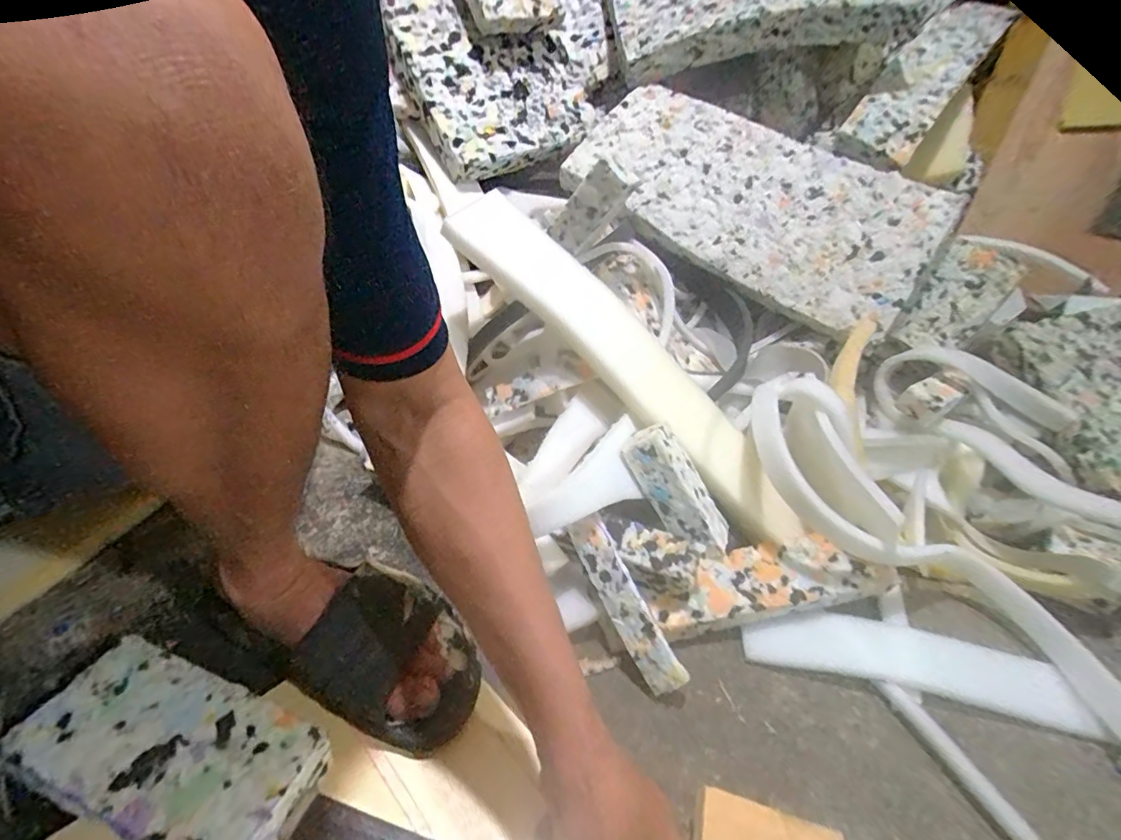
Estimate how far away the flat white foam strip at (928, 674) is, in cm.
49.8
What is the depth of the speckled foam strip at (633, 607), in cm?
47.3
